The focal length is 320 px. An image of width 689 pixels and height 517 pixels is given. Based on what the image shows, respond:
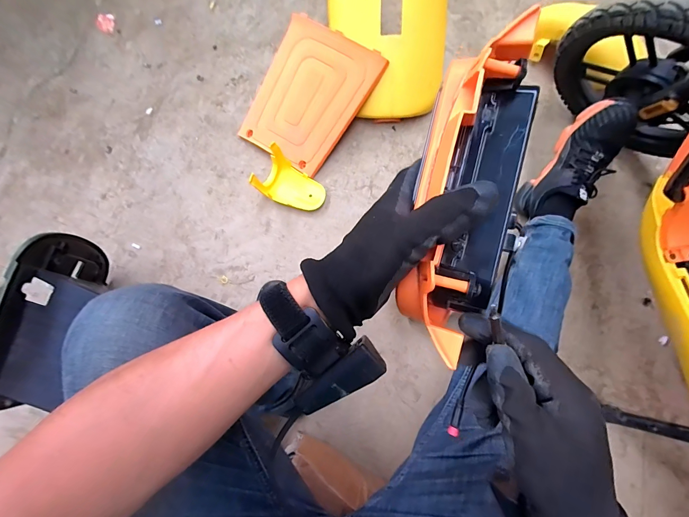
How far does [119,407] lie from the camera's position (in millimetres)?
188

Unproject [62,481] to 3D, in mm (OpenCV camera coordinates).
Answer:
(-149, 117, 170)

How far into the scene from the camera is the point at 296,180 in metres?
0.78

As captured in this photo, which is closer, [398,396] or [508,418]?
[508,418]

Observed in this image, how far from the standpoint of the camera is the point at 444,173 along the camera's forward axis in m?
0.22

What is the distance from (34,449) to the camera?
176 millimetres

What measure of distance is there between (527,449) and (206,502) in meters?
0.25

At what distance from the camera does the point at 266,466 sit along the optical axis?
0.31 meters

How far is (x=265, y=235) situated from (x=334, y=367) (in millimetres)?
579

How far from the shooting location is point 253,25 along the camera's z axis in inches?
36.14

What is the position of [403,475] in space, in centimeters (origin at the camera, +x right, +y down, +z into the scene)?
(7.3, 26.8, 39.8)

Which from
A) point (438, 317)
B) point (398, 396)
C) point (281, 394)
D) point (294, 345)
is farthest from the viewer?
point (398, 396)

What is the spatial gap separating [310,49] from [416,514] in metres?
0.91

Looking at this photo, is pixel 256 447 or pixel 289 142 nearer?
pixel 256 447

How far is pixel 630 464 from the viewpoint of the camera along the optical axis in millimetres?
635

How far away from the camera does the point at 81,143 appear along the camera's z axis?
2.769 feet

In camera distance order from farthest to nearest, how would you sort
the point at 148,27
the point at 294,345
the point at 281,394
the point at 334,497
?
the point at 148,27, the point at 281,394, the point at 334,497, the point at 294,345

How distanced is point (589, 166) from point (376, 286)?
2.055 feet

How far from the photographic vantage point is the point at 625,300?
71.3 cm

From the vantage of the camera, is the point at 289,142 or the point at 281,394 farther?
the point at 289,142

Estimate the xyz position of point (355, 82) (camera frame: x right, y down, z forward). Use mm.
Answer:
(27, -419, 769)

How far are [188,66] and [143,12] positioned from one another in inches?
10.32

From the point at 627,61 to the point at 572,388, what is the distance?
75.4 centimetres
